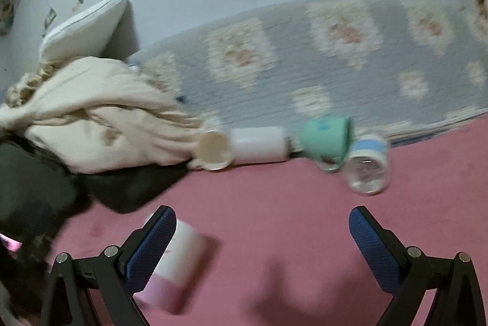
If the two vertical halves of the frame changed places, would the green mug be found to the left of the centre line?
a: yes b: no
a
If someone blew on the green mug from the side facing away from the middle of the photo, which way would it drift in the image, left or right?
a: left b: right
a
